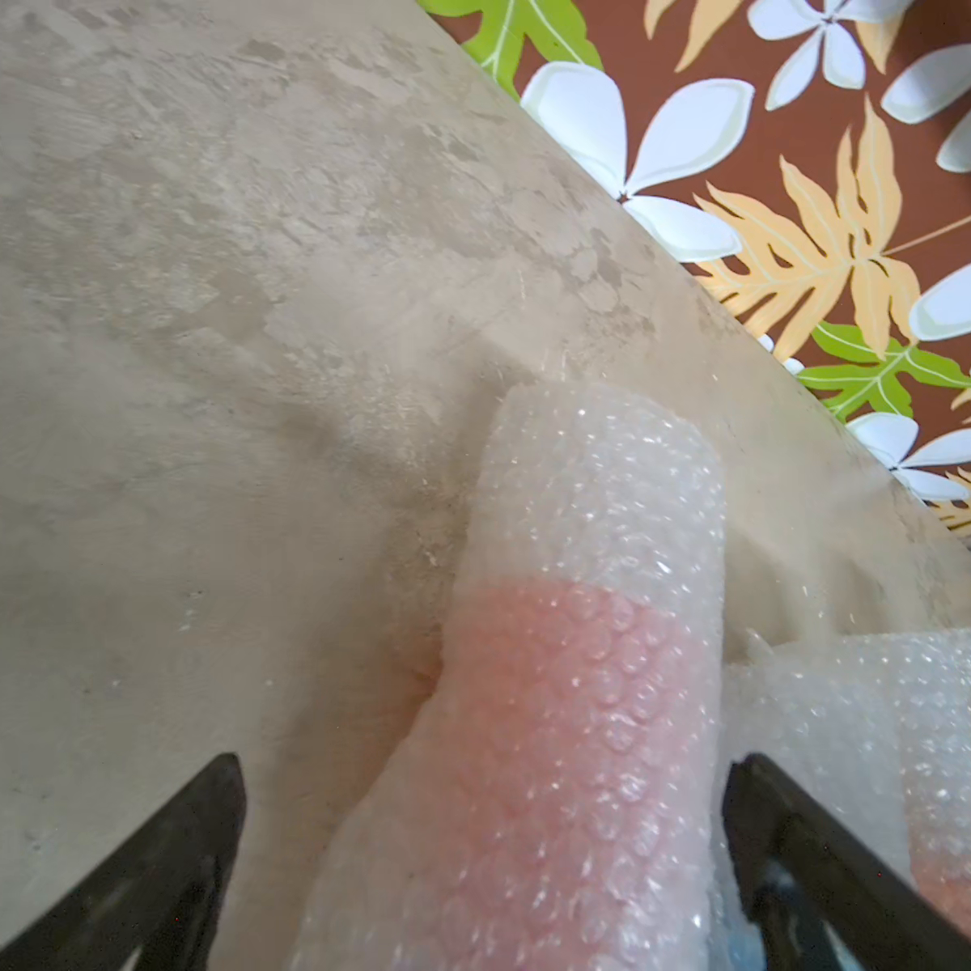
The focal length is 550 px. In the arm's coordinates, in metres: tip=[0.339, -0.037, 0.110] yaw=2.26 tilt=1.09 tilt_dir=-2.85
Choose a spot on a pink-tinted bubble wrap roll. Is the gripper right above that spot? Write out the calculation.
Pink-tinted bubble wrap roll: at (585, 674)
Going straight down, the gripper lands at: (296, 789)
Offset right in the image ≈ 0.046 m
Offset up in the image ≈ 0.024 m
Image right, in the arm's axes = (cos(yaw), sin(yaw)) = (cos(2.26), sin(2.26)) = (-0.636, 0.772)
Image up, in the arm's axes = (-sin(yaw), cos(yaw)) = (-0.772, -0.636)
Move = offset right × image right + offset up × image up = 0.046 × (-0.636, 0.772) + 0.024 × (-0.772, -0.636) = (-0.048, 0.020) m
Target = tip + move = (0.339, -0.037) + (-0.048, 0.020) = (0.291, -0.017) m
Length of the move = √((-0.048)² + 0.020²) = 0.052 m
Lined up (within 0.02 m)? 0.052 ≥ 0.02, so no
